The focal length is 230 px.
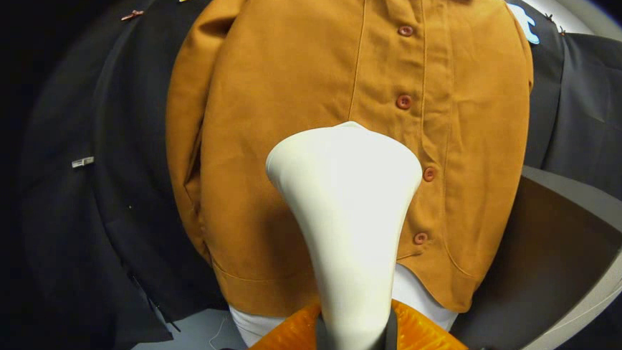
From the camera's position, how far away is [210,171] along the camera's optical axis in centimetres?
20.5

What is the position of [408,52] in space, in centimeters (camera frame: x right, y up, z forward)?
(8.3, 13.8, 18.2)

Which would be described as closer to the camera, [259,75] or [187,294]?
[259,75]

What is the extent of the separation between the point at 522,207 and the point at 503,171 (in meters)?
0.06

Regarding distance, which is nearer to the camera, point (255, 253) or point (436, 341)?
point (436, 341)

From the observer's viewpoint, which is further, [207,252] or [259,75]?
[207,252]

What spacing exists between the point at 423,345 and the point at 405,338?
1.1cm

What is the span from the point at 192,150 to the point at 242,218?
97mm

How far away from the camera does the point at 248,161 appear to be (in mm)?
204

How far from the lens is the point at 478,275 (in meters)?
0.21

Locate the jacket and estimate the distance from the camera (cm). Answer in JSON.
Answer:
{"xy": [325, 115], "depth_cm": 19.9}

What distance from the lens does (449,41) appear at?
0.17 metres

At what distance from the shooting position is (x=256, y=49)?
0.599ft

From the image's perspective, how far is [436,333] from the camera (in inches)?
2.89

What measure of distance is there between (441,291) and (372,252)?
209 millimetres

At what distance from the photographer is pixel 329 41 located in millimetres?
184

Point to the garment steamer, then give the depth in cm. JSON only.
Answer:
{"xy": [347, 222], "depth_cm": 10.7}

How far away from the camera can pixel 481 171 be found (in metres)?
0.20

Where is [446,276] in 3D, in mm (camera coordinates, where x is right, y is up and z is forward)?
(155, -135, 216)
